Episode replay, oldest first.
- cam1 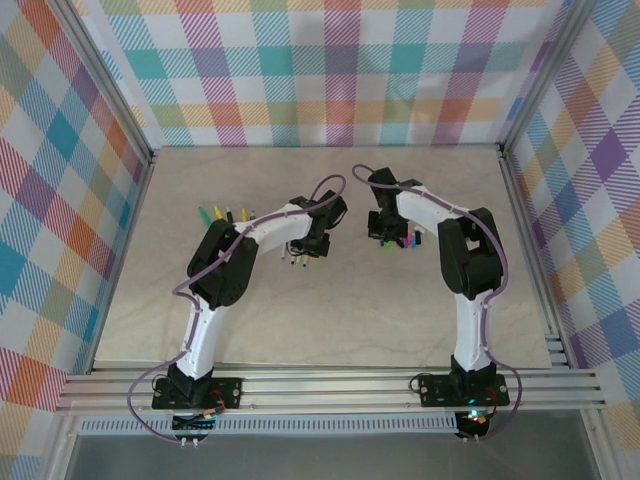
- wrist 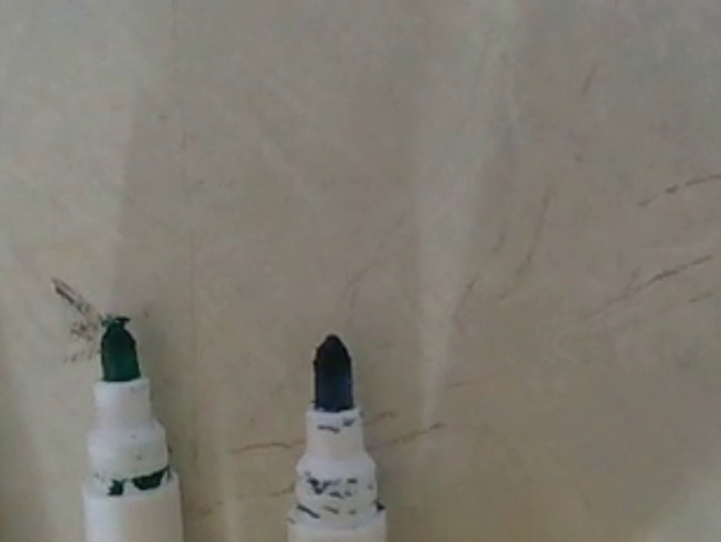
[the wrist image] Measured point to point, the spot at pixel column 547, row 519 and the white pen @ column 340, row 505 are 0.8 inches apart.
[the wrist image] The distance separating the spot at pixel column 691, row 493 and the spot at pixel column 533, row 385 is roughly 0.7 inches.
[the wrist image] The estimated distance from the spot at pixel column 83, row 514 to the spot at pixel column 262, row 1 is 2.1 inches.
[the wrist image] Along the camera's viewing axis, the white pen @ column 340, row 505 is 3.2 inches out.
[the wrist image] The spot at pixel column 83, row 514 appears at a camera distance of 3.6 inches.
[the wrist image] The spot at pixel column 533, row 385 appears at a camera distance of 3.3 inches.
